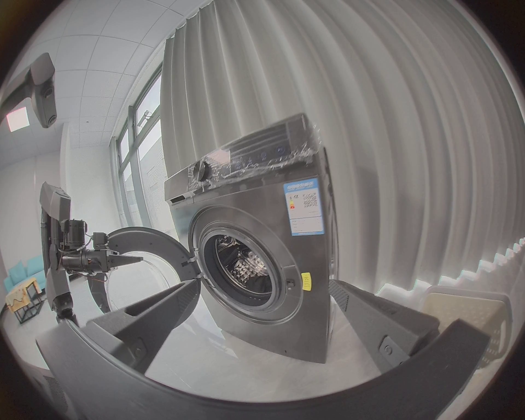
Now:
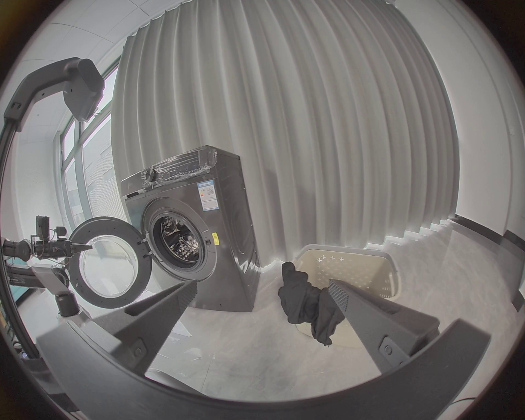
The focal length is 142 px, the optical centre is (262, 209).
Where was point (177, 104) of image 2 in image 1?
[234, 90]
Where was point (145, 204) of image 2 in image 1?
[193, 214]
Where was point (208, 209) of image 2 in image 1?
[302, 232]
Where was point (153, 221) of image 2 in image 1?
[204, 238]
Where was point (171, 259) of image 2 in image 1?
[228, 289]
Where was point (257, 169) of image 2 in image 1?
[347, 167]
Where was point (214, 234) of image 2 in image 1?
[306, 274]
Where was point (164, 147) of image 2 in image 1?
[221, 141]
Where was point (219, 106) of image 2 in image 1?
[288, 87]
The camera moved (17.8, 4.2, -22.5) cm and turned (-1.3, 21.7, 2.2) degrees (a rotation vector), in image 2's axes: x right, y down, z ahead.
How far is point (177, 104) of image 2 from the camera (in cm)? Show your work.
Same point in image 1: (234, 90)
Lens distortion: too large to triangulate
Depth by eye ≈ 78.9 cm
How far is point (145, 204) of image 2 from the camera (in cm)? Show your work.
Same point in image 1: (193, 214)
Lens distortion: too large to triangulate
Depth by eye ≈ 55.9 cm
